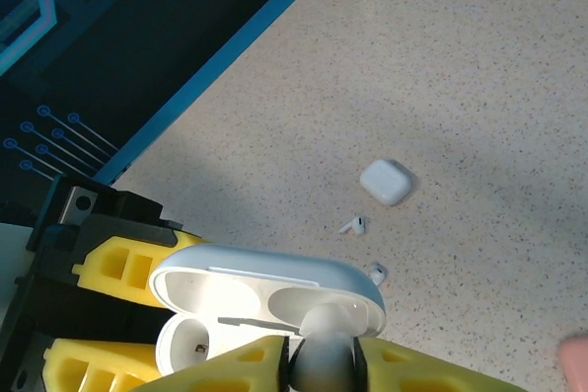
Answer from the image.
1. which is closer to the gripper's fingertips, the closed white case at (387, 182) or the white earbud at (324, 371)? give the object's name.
The white earbud.
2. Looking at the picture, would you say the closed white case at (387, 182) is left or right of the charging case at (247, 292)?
Right.
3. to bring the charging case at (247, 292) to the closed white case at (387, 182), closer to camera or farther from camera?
Farther.
